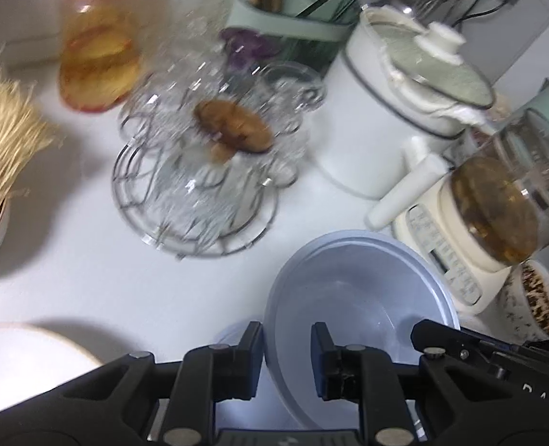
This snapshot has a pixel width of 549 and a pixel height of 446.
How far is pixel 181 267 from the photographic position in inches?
12.27

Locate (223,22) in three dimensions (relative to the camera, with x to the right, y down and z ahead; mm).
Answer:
(-56, -214, 340)

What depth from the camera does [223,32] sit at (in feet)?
0.965

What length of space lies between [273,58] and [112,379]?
0.973 feet

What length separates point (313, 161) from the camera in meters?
0.442

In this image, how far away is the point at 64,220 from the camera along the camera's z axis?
29.1 centimetres

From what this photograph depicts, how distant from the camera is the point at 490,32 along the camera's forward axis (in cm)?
62.8

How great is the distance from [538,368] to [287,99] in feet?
0.868

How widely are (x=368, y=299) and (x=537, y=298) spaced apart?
0.428 meters

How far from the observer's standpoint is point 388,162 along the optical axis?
379mm

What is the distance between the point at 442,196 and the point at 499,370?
36.1 cm

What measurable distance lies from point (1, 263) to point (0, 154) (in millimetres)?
103

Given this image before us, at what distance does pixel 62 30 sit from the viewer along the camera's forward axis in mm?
287

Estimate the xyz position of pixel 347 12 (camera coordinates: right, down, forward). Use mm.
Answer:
(91, -275, 403)

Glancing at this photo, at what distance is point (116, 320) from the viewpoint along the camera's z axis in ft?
0.873

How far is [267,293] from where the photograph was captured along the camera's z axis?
1.081 ft

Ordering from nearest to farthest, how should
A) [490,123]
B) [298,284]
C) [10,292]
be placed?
[298,284], [10,292], [490,123]

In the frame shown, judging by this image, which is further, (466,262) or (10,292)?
(466,262)

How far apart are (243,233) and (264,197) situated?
5.2 cm

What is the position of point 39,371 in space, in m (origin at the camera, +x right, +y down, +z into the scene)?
(-0.176, 0.105, 0.208)

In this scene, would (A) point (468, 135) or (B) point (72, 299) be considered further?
(A) point (468, 135)

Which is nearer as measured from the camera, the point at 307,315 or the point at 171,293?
the point at 307,315

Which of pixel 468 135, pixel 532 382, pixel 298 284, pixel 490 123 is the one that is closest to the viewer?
pixel 532 382
